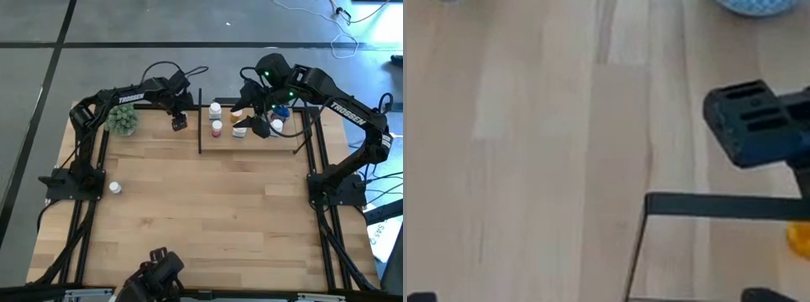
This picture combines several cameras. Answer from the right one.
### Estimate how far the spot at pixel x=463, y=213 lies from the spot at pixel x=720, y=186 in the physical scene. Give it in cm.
19.7

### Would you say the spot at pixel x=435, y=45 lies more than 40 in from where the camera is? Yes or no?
no

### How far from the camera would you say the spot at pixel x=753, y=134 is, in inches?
13.6

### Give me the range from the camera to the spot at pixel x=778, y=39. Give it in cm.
58.2

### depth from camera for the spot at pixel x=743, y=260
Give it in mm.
463

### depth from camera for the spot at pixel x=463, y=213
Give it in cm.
47.2

